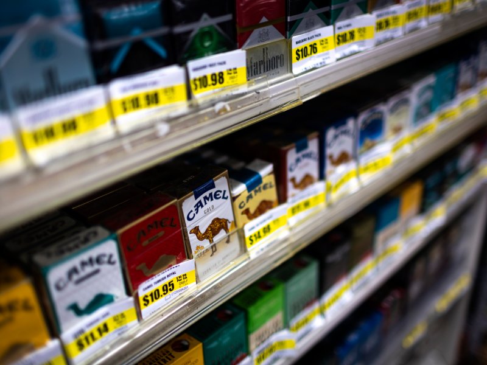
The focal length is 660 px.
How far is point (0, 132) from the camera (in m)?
0.37
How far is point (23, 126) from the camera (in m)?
0.38
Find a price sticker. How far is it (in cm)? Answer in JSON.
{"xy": [64, 123], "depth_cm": 39.2}
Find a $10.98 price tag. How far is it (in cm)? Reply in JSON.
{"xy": [217, 72], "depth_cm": 47.1}
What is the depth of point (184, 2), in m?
0.44
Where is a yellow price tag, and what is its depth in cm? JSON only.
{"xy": [66, 128], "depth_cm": 39.3}
